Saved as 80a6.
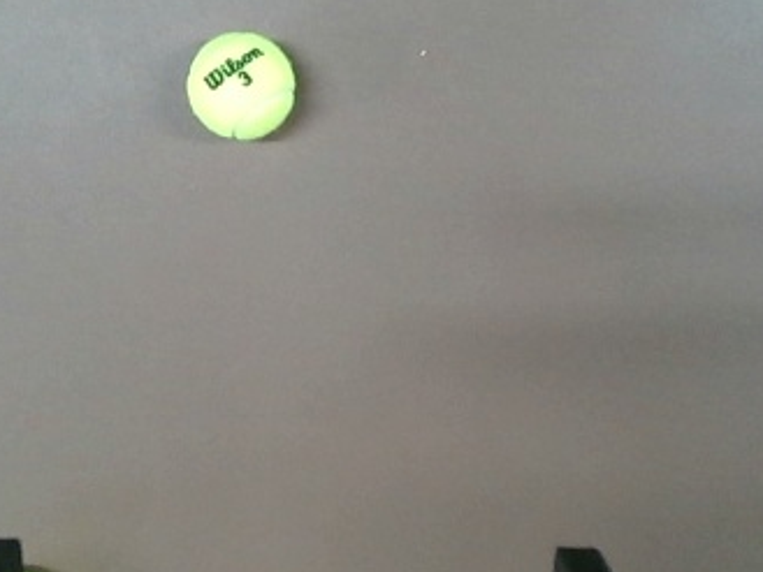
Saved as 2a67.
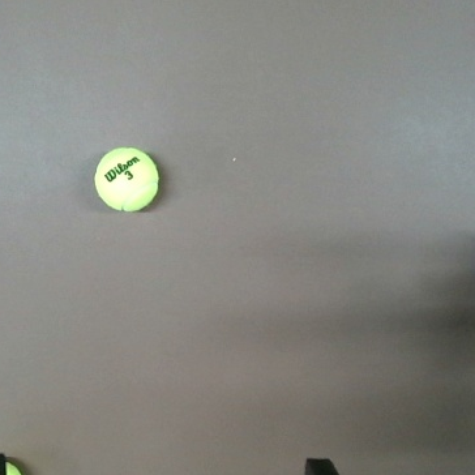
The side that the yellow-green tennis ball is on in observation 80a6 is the left.
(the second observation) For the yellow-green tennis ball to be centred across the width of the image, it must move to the right.
